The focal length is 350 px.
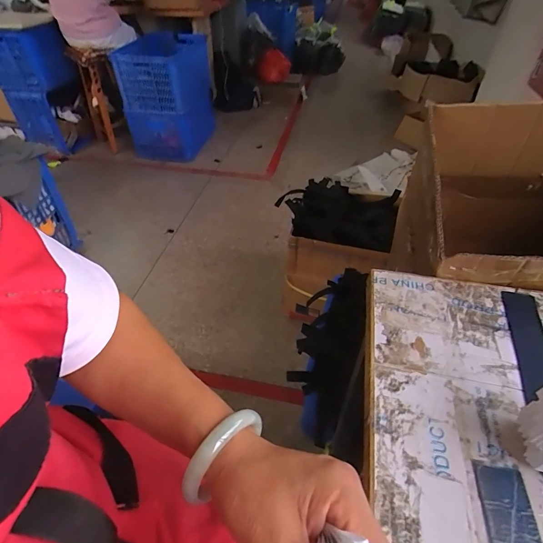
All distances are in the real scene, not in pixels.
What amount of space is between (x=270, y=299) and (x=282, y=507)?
123.5cm

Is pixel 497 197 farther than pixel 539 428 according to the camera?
Yes

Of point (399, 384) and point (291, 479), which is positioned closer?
point (291, 479)

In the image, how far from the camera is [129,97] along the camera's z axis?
2053 mm

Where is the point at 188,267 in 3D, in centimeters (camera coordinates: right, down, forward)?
(-37.7, -1.7, 157.5)

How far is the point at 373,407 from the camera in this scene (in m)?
0.349

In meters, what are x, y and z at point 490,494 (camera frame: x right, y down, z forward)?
(0.184, 0.187, 0.293)

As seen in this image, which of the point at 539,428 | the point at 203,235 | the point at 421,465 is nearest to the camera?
the point at 539,428

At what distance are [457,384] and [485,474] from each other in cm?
8.7

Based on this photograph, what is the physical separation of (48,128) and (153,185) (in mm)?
759

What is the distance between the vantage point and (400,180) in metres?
1.961

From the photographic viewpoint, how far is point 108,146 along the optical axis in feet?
7.738

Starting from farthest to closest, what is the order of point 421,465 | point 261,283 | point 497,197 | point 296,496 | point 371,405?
point 261,283 → point 497,197 → point 371,405 → point 421,465 → point 296,496

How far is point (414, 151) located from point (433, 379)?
7.538ft

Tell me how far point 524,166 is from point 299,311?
2.635ft

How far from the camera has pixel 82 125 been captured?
2.370m

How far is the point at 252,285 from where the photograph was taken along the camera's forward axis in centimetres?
146.3

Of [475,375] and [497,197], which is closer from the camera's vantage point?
[475,375]

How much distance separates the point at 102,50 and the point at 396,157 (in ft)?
6.135

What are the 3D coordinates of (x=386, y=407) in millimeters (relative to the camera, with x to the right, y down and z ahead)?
(116, 137, 351)

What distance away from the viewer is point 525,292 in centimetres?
46.0

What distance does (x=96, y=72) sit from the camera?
7.116 ft

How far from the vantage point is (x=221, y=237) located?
1675 mm
